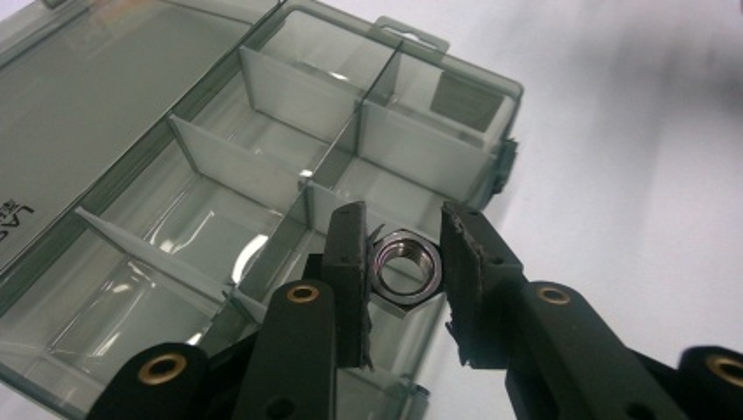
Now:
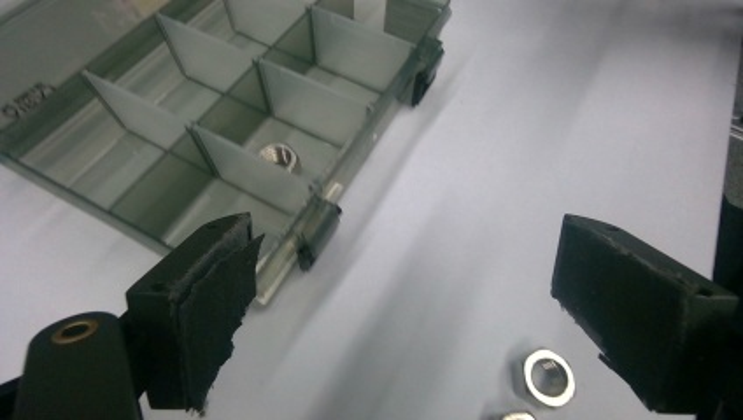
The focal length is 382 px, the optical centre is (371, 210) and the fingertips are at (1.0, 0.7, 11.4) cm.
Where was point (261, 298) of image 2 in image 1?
out of view
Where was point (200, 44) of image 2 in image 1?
[225, 152]
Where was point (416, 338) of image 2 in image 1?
out of view
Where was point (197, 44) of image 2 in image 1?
[220, 151]
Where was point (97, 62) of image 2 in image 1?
[95, 188]
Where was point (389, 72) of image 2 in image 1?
[460, 183]
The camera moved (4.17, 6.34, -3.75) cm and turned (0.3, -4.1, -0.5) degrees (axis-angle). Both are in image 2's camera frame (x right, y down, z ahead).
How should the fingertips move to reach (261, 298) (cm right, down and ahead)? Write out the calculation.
Match in image 1: out of view, so can't triangulate
Estimated depth ≈ 16.2 cm
Right of the camera = (x - centre x) × depth / focal length = (261 - 371) × 16.2 / 382 = -4.7 cm
Down from the camera = (y - centre y) × depth / focal length = (298 - 210) × 16.2 / 382 = 3.7 cm
From the fingertips = (right, down, depth) - fingertips = (-4.7, 3.7, 16.2) - (1.0, 0.7, 11.4) = (-5.7, 3.0, 4.8) cm
Would the fingertips close on that exact spot? no
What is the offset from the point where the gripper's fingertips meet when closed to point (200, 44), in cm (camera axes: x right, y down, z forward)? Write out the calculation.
Match in image 1: (225, 152)
Lens distortion: small
With the camera's turn undone = (225, 152) rotated by (-0.3, 4.1, 0.5) degrees = (256, 154)
Disparity in y = 154 - 44 = 110 px
Pixels from centre = 154 - 210 = -56 px
Depth = (focal length × move down - pixels from centre × move ahead) / disparity = (382 × 6.34 - (-56) × (-3.75)) / 110 = (2421.88 - 210) / 110 = 2211.88 / 110 = 20.1 cm
Right of the camera = (x - centre x) × depth / focal length = (200 - 371) × 20.1 / 382 = -9.0 cm
Down from the camera = (y - centre y) × depth / focal length = (44 - 210) × 20.1 / 382 = -8.7 cm
From the fingertips = (right, down, depth) - fingertips = (-9.0, -8.7, 20.1) - (1.0, 0.7, 11.4) = (-10.0, -9.4, 8.7) cm
Would the fingertips close on that exact spot? no
